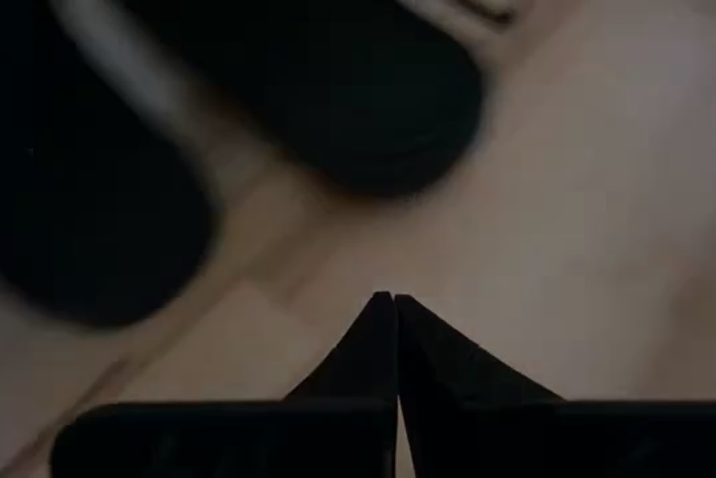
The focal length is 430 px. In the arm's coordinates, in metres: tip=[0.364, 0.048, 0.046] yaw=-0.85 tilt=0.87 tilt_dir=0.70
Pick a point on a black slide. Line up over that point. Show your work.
Black slide: pixel (64, 187)
Where the gripper would land: (378, 369)
Error right in the picture ~ -0.119 m
Error up in the picture ~ 0.060 m
Picture right, in the arm's axes = (cos(yaw), sin(yaw)) = (cos(-0.85), sin(-0.85)) = (0.660, -0.751)
Picture up, in the arm's axes = (-sin(yaw), cos(yaw)) = (0.751, 0.660)
Move = error right * picture right + error up * picture up = -0.119 * (0.660, -0.751) + 0.060 * (0.751, 0.660) = (-0.033, 0.129) m
Goal = tip + move = (0.364, 0.048) + (-0.033, 0.129) = (0.331, 0.177) m
Length of the move = sqrt((-0.033)**2 + 0.129**2) = 0.133 m
Already lined up (within 0.02 m)? 0.133 >= 0.02, so no
